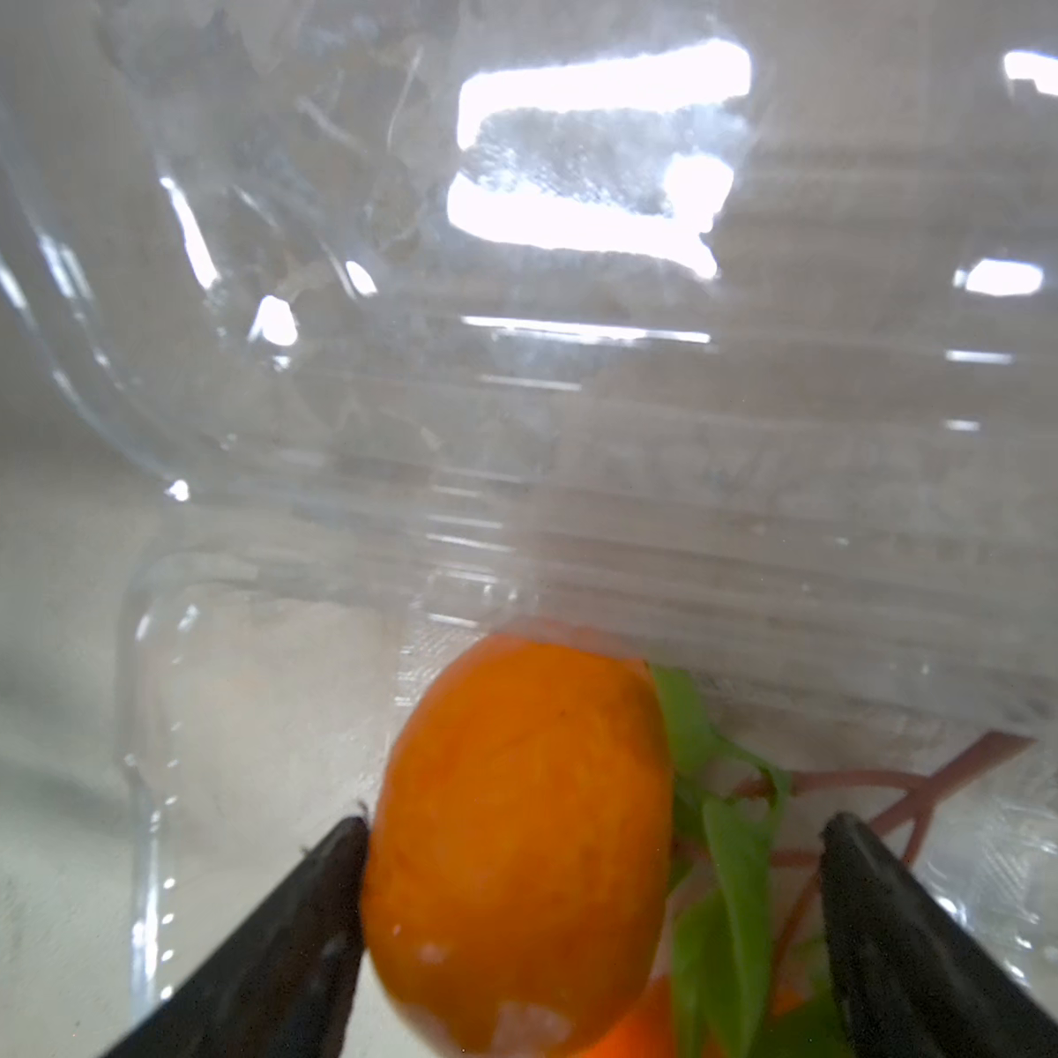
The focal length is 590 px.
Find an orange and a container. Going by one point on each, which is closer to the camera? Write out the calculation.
Orange: pixel (528, 901), depth ≈ 7.7 cm
Container: pixel (863, 354), depth ≈ 11.6 cm
Comparison: 7.7 < 11.6
Closer: orange
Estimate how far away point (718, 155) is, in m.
0.119
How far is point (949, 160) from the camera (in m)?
0.110
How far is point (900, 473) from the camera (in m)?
0.116
